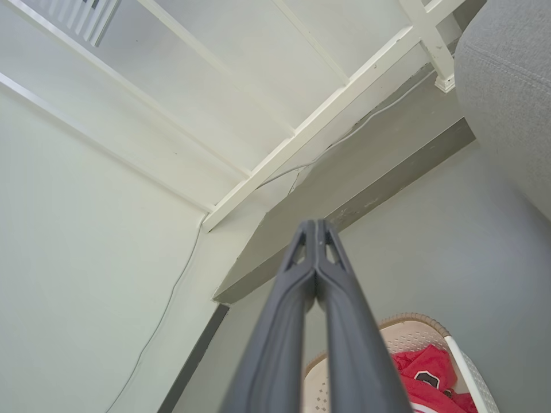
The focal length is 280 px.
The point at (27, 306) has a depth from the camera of 79.4 cm.
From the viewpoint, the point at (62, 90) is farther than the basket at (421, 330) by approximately 42.4 cm.
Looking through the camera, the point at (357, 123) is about 90.9 cm away.
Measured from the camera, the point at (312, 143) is 97.1 cm away.
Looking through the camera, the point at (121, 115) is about 86.4 cm away.
